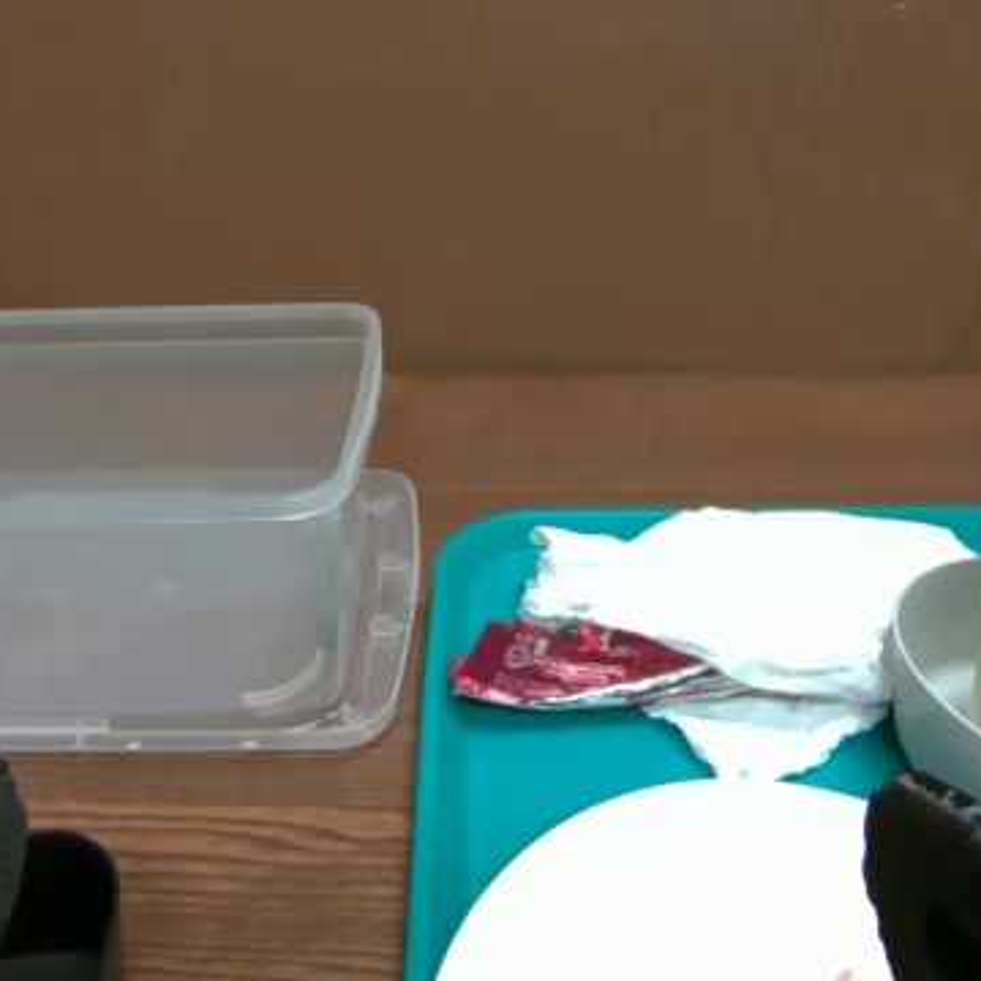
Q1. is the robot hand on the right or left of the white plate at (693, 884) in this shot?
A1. left

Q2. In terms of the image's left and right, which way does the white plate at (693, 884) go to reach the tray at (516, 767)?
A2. left

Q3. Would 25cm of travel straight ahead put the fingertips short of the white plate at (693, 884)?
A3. Nope

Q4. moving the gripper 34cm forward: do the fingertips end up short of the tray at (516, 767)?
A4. Nope

